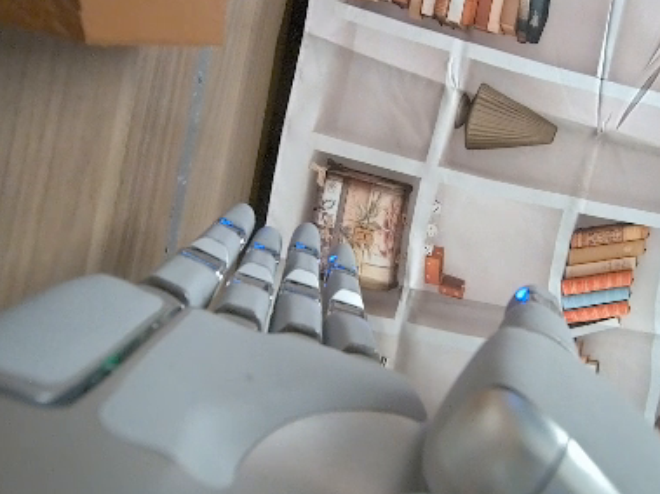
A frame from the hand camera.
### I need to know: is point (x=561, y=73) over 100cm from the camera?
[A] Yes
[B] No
[B] No

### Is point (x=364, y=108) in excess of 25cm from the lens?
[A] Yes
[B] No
[A] Yes

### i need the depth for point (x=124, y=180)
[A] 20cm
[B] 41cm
[A] 20cm

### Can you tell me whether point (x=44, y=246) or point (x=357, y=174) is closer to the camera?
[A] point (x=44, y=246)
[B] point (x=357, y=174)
[A] point (x=44, y=246)

